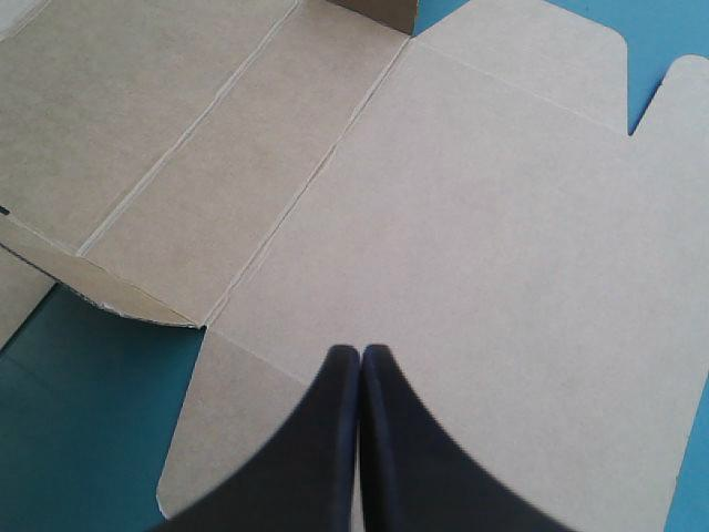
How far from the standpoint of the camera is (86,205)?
1.224 ft

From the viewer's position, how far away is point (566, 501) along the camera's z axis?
1.012 ft

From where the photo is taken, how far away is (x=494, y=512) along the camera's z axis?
0.063 m

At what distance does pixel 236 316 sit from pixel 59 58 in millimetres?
251

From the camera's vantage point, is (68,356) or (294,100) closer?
(68,356)

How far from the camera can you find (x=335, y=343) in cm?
34.1

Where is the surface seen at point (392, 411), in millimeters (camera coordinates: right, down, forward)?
(6, 28, 89)

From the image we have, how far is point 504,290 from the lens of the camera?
358mm

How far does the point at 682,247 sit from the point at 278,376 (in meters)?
0.283

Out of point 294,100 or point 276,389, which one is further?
point 294,100

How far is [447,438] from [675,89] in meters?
0.443

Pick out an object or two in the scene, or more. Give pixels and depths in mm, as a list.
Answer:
- wide lid panel (465,222): 378 mm

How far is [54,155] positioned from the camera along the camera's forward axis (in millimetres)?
387

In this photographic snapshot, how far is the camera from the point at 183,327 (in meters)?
0.342

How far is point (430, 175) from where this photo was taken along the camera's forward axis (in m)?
0.391

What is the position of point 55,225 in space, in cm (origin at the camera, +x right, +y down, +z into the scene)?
(-19.7, -1.0, 36.7)

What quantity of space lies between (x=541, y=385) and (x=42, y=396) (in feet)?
0.973
